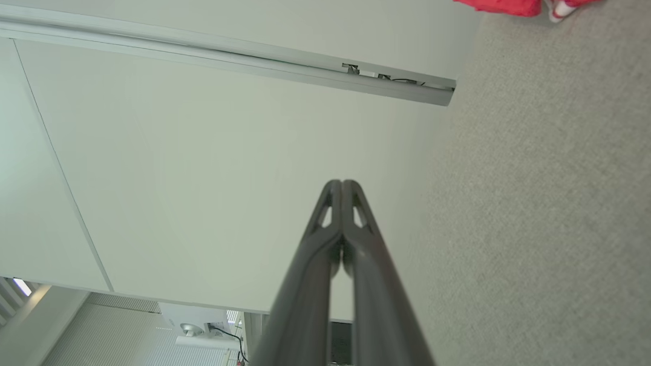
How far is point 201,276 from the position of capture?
46.21 inches

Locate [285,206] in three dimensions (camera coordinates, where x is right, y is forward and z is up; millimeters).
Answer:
(-122, 927, -70)

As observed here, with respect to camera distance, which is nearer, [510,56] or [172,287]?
[510,56]

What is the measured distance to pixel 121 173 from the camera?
90.5 cm

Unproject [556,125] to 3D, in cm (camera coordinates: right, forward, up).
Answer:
(15.4, 18.3, 3.8)

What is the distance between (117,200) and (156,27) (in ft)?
1.941

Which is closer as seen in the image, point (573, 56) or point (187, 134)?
point (573, 56)

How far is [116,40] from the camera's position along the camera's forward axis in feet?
2.194

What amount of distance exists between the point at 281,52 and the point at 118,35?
1.201ft

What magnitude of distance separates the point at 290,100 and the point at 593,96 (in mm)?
626

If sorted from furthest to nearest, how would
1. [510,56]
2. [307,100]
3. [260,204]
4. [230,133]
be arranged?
[260,204] → [230,133] → [307,100] → [510,56]

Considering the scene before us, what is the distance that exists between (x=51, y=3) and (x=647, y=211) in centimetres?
98.1

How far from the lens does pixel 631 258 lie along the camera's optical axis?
0.129m

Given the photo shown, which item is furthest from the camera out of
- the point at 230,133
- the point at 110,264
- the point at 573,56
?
the point at 110,264

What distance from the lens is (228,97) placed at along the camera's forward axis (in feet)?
2.386

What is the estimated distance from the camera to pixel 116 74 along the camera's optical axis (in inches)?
28.33

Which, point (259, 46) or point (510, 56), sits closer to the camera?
point (510, 56)

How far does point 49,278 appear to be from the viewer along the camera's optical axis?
1229mm

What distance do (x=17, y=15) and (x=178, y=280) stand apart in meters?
0.937

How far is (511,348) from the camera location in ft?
0.659

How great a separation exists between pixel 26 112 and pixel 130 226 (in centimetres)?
43.4

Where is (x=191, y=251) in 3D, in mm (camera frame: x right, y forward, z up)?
(-474, 1091, -240)

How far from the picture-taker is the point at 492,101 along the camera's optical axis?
0.877 feet
